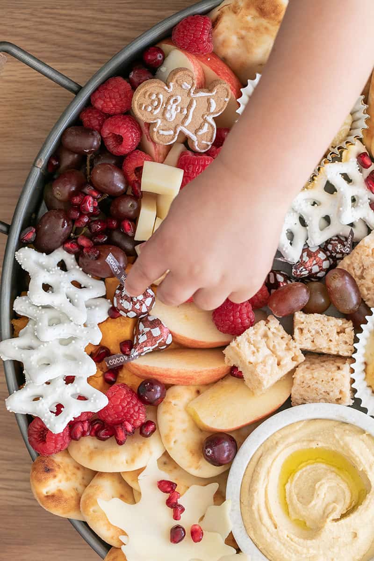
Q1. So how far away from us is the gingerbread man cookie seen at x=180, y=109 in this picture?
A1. Its depth is about 48.1cm.

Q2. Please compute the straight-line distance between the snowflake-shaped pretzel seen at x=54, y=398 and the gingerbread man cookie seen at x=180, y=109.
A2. roughly 17.2cm

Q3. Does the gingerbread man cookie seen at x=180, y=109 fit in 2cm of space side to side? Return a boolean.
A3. False

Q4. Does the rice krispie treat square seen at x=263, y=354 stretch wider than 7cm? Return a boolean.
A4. False

